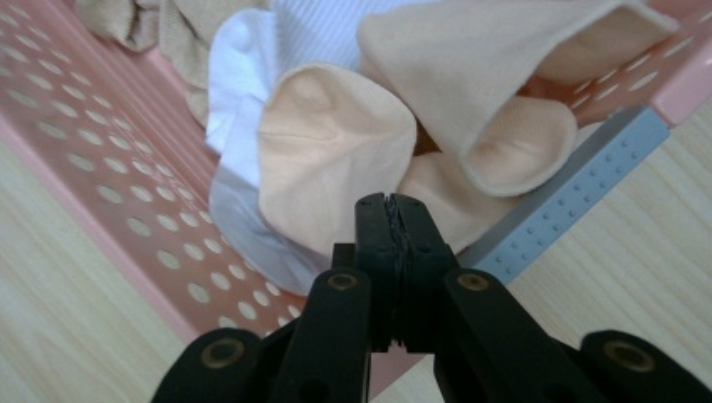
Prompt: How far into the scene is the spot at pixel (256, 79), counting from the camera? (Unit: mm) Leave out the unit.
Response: 167

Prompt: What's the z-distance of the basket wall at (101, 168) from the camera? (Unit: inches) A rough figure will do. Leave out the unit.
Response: 5

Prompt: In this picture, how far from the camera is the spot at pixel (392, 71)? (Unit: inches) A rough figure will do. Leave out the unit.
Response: 5

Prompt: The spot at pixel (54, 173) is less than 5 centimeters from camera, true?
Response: nope

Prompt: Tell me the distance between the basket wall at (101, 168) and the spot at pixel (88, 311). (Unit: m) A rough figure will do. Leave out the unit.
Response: 0.11

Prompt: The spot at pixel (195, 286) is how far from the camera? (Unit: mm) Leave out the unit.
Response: 123

